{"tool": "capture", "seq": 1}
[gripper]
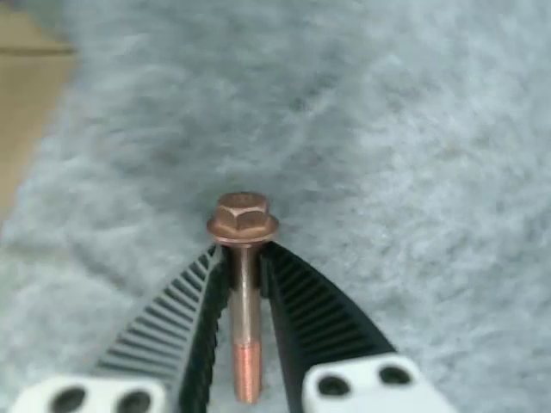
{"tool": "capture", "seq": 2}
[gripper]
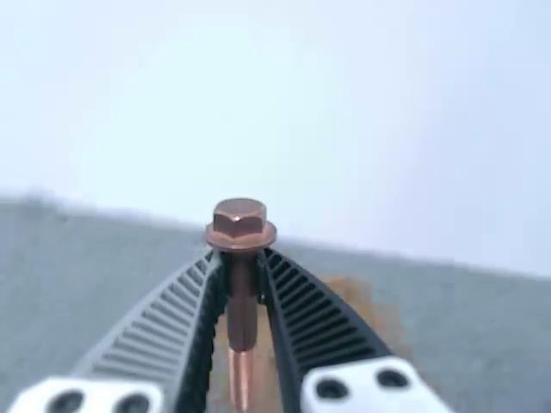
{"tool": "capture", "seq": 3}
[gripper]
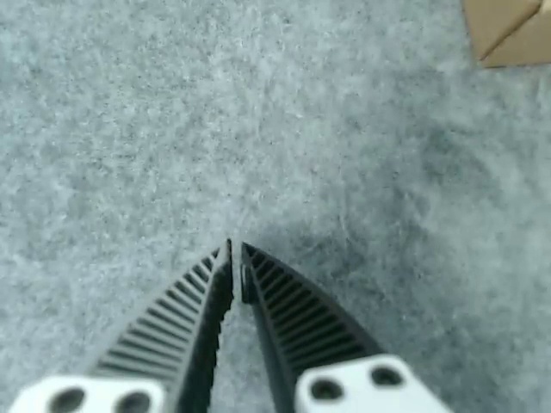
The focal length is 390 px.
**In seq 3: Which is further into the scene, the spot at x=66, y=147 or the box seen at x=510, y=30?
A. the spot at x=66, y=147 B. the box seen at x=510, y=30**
A

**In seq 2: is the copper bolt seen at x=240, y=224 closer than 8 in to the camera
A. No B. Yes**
B

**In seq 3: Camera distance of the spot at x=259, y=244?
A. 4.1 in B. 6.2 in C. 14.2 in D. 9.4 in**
B

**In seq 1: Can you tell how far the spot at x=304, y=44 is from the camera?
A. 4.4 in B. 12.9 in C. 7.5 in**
A

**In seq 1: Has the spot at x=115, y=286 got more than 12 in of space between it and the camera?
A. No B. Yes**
A

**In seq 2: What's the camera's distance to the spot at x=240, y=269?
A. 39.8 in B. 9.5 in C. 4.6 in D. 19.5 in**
C

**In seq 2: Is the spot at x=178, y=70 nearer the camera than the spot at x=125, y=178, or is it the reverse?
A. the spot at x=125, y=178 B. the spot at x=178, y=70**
B

